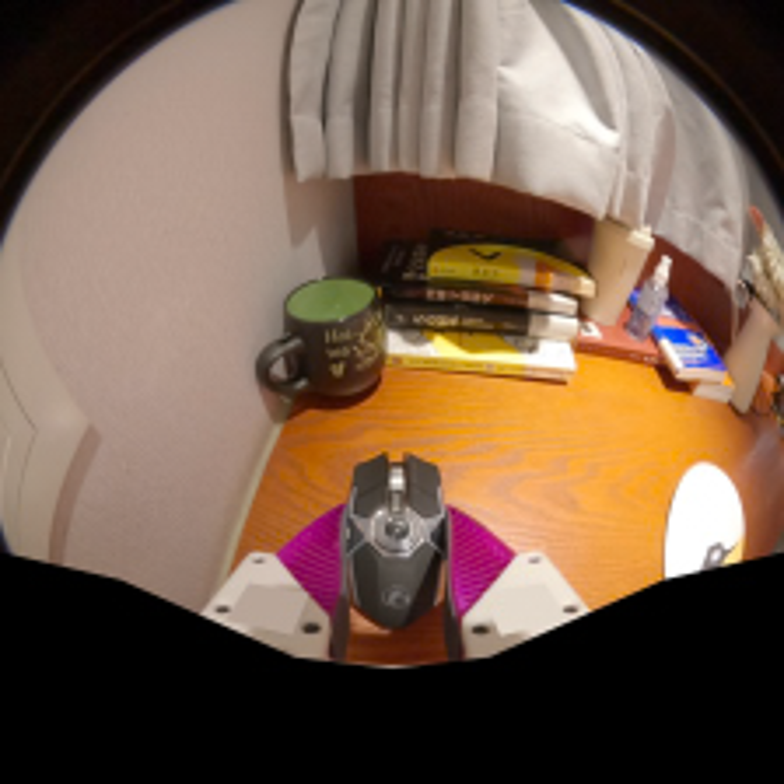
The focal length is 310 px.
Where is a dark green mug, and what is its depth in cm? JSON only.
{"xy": [334, 341], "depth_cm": 23.6}
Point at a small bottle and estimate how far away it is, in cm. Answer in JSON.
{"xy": [638, 323], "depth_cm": 31.7}
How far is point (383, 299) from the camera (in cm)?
33.0
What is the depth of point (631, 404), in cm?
28.5
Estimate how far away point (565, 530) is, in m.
0.200
